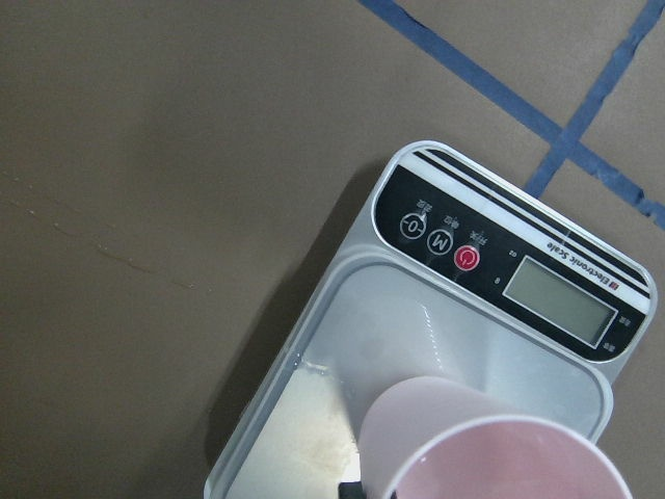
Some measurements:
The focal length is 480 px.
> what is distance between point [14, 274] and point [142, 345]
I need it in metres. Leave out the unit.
0.068
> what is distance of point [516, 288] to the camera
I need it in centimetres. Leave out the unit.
22.3
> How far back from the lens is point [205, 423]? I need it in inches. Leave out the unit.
9.4
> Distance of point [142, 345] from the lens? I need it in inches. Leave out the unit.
9.2
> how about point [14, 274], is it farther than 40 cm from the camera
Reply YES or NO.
NO
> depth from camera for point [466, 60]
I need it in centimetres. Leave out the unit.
22.9
